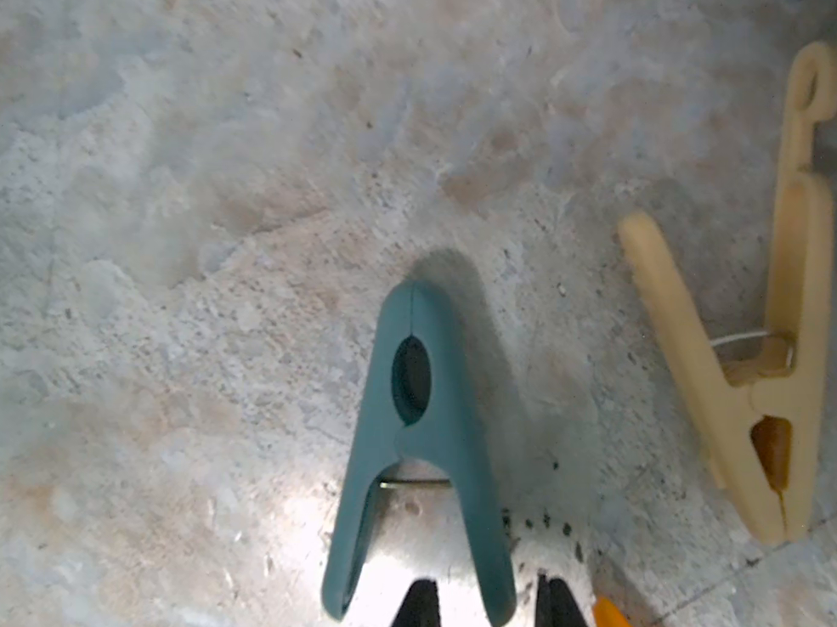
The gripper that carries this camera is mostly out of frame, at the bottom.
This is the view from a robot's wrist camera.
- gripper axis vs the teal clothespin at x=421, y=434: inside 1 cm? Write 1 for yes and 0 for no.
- 0
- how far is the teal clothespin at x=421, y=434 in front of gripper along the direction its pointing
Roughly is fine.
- 2 cm
